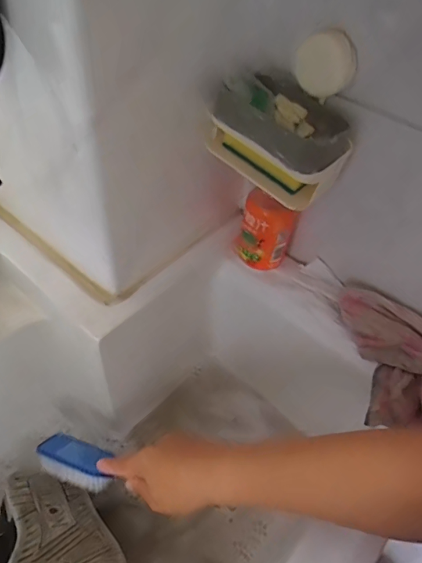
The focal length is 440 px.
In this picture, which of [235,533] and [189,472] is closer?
[189,472]

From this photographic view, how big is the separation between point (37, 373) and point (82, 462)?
0.534 ft

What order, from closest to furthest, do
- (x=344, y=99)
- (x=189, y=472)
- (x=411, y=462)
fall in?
(x=411, y=462), (x=189, y=472), (x=344, y=99)

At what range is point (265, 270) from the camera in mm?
591

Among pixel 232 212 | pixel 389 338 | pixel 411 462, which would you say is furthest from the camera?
pixel 232 212

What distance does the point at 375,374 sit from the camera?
514 millimetres

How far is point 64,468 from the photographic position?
1.605 feet

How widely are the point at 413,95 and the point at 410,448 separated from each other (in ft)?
1.091

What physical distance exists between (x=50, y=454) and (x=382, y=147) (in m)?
0.489

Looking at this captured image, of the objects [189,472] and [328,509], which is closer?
[328,509]

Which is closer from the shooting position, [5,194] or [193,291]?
[5,194]

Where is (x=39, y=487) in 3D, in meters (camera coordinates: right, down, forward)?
(-0.202, 0.241, 0.515)

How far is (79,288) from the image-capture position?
20.72 inches

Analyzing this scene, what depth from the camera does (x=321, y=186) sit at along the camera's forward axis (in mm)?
522

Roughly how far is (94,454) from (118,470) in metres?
0.068

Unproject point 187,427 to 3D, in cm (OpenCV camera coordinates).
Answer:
(-3.5, 21.6, 64.7)

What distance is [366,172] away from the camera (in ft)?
1.538

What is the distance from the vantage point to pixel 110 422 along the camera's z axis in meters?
0.594

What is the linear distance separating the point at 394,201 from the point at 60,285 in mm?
397

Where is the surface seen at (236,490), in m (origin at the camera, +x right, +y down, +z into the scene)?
(0.021, 0.173, 0.362)

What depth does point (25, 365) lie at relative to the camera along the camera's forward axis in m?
0.589

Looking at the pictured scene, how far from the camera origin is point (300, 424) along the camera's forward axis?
2.093 ft

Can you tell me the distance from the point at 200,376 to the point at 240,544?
9.30 inches
